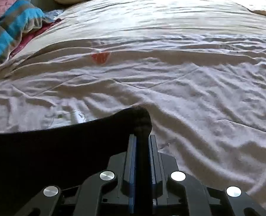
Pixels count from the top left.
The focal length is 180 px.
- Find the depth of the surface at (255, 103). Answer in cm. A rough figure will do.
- 24 cm.
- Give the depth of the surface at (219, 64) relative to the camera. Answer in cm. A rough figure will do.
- 32 cm.
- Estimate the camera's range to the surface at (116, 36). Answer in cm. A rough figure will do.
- 52 cm.
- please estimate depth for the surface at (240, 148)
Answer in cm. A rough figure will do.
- 19 cm.
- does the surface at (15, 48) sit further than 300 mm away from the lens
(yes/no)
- Yes.
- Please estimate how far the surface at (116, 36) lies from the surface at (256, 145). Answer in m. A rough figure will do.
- 0.48 m.
